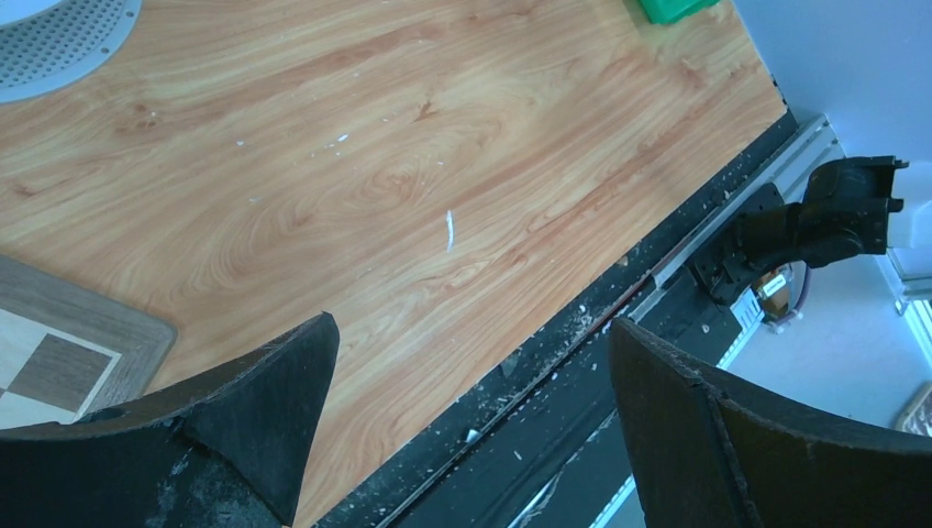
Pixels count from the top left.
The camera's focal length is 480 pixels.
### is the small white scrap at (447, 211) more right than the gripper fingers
Nope

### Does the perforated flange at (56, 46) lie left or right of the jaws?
Left

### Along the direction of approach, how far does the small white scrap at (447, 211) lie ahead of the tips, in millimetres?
195 mm

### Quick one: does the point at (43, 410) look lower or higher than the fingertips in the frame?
Lower

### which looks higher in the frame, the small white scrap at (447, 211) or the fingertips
The small white scrap at (447, 211)

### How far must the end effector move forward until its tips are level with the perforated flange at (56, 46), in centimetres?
19.1 cm

